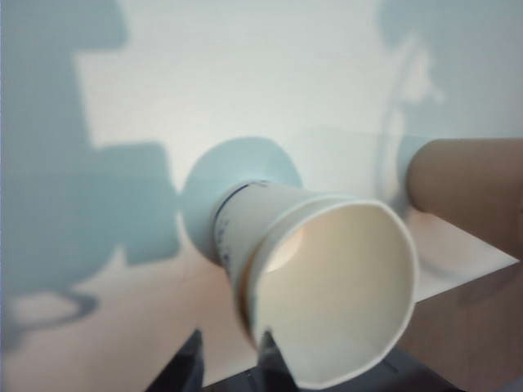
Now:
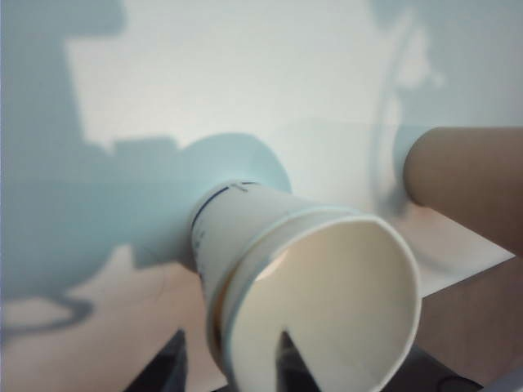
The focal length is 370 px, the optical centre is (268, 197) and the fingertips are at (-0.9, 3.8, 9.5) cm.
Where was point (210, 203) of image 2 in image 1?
[232, 198]
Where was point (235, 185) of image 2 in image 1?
[255, 183]
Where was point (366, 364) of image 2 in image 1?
[367, 340]
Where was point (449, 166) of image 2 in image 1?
[447, 172]
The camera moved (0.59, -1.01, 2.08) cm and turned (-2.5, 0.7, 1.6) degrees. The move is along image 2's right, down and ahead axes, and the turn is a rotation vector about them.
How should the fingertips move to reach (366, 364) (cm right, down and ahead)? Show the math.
Same point in image 1: (367, 340)
Lens distortion: small
Without the rotation = (367, 340) rotated by (2.5, -0.7, -1.6) degrees = (364, 319)
Shift in y = 319 − 364 = -45 px
Pixels from centre = 319 − 197 = 122 px
Depth = (focal length × move down − pixels from centre × move ahead) ÷ shift = (370 × (-1.01) − 122 × 2.08) ÷ (-45) = (-373.7 − 253.76) ÷ (-45) = -627.46 ÷ (-45) = 13.9 cm
Right of the camera = (x − centre x) × depth ÷ focal length = (366 − 268) × 13.9 ÷ 370 = 3.7 cm
Down from the camera = (y − centre y) × depth ÷ focal length = (364 − 197) × 13.9 ÷ 370 = 6.3 cm
From the fingertips = (right, down, depth) − fingertips = (3.7, 6.3, 13.9) − (-0.9, 3.8, 9.5) = (4.6, 2.5, 4.4) cm
Would the fingertips close on that exact spot? no
